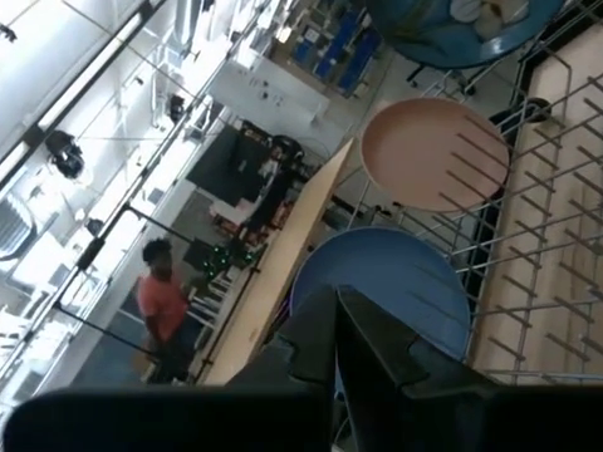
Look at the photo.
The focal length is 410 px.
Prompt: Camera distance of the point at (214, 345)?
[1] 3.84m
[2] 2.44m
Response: 2

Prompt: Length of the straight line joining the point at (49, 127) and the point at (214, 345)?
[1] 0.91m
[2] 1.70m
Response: 2

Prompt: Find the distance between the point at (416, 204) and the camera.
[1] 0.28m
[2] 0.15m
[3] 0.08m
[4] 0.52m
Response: 4

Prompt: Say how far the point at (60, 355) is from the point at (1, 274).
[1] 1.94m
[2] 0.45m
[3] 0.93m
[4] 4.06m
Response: 3

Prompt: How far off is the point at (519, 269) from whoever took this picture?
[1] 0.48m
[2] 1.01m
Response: 1

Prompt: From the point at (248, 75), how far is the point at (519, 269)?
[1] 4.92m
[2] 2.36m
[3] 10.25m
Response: 1

